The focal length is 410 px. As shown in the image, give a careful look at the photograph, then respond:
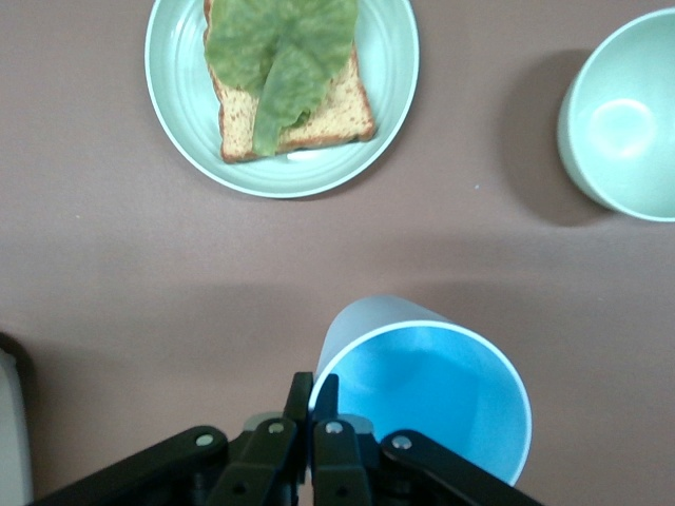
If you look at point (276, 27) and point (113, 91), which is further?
point (113, 91)

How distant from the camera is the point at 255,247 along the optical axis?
1.085ft

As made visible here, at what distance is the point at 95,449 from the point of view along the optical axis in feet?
1.146

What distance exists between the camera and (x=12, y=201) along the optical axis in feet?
1.093

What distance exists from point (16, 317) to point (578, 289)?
465mm

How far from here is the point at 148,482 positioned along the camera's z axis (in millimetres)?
94

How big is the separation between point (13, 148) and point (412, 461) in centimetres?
39.0

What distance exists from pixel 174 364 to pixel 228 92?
22.2 cm

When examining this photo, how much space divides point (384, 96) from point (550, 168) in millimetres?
141

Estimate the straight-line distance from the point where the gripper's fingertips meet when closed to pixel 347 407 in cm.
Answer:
4.7

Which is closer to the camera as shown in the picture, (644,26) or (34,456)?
(644,26)

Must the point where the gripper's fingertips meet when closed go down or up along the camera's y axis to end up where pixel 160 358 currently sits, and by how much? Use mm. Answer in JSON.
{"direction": "down", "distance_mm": 23}

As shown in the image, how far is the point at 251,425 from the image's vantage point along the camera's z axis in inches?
5.03

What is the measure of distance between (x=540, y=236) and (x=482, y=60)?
0.145m

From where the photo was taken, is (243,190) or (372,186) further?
(372,186)

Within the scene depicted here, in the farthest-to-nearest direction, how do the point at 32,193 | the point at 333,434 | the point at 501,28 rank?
the point at 32,193
the point at 501,28
the point at 333,434

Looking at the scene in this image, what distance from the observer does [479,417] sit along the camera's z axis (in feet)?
0.522

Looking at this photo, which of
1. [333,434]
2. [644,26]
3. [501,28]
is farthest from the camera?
[501,28]

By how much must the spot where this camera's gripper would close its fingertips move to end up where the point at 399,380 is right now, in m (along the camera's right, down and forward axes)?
(0.041, 0.002, 0.050)

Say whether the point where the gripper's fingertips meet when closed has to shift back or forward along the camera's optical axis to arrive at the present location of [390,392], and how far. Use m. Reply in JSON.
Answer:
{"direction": "forward", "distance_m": 0.049}

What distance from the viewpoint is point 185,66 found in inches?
12.34

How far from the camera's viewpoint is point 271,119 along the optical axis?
28.3cm

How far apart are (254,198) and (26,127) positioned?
0.194 metres

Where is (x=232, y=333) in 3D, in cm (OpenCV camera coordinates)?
(-8.9, 6.3, 33.7)

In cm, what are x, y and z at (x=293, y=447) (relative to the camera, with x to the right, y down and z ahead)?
(-1.3, 5.3, 11.3)

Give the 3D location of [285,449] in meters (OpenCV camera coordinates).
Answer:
(-0.015, 0.051, 0.107)

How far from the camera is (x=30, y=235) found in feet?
1.099
